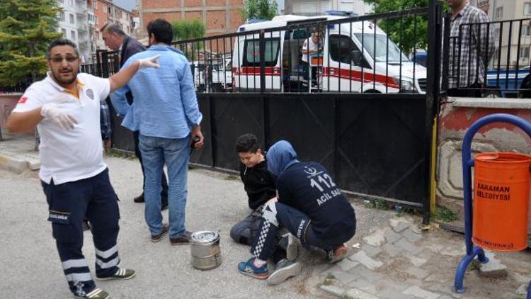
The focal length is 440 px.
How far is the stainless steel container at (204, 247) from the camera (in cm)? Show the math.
Edge pixels: (206, 230), (206, 270)
Actual size ≈ 32.7 cm
Size in the image = 270 − 230 = 40 px
Distance = focal length × actual size / size in the image = 440 × 32.7 / 40 = 359.7 cm
